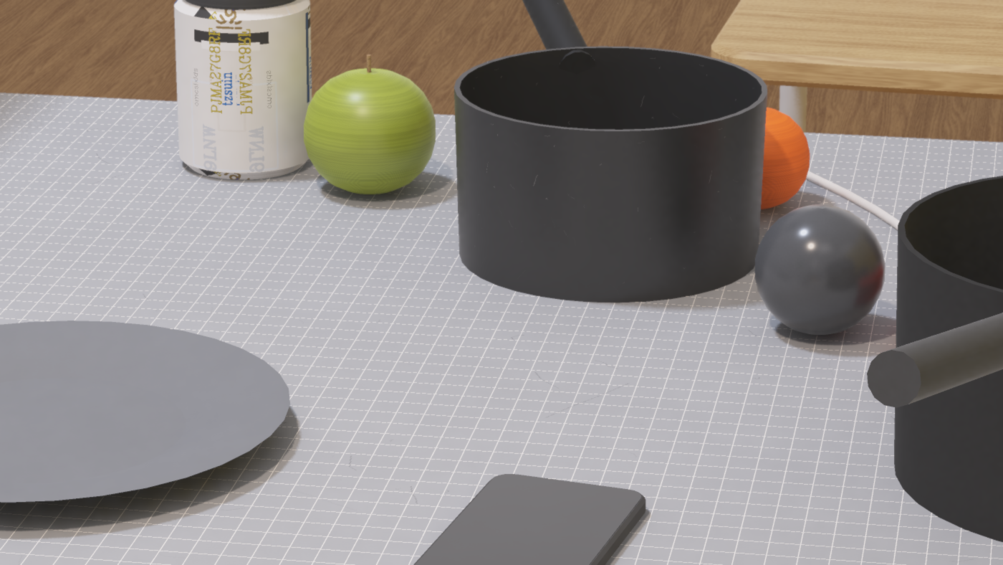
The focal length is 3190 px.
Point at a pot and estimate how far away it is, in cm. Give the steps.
Pixel: (607, 182)
Opposite edges: (456, 144), (763, 161)
Size in the image = sqrt((763 - 456)^2 + (161 - 144)^2) = 307 px
True size ≈ 16.5 cm
Depth = focal length * true size / size in the image = 3190 * 16.5 / 307 = 171.4 cm
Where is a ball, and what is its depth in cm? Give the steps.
Pixel: (819, 269)
Opposite edges: (755, 269), (885, 269)
Size in the image = 885 - 755 = 130 px
True size ≈ 6.5 cm
Depth = focal length * true size / size in the image = 3190 * 6.5 / 130 = 159.5 cm
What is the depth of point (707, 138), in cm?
166.9
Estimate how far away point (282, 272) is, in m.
1.730
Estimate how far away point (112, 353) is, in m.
1.582
